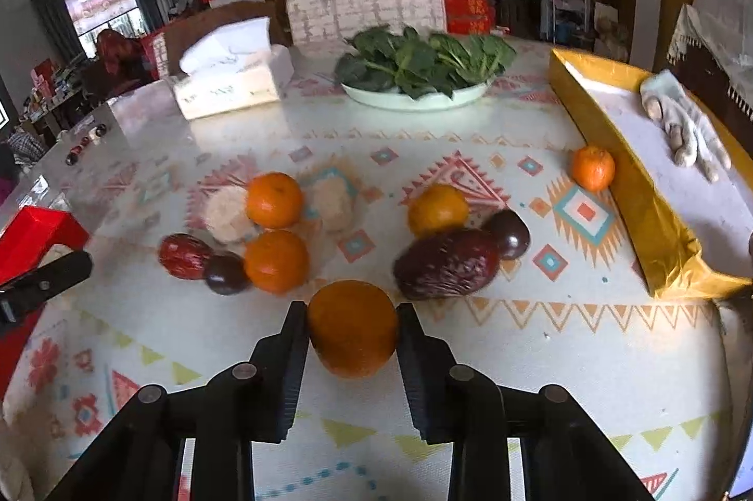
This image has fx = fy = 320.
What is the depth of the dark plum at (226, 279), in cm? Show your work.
Real size: about 2.3 cm
Edge pixels: (217, 254), (232, 295)
Size in the image = sqrt((232 - 217)^2 + (295 - 254)^2) = 44 px
Depth = focal length * real size / size in the image = 320 * 2.3 / 44 = 16.7 cm
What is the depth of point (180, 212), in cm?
23.8
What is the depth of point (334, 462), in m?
0.106
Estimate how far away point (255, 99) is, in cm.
34.9
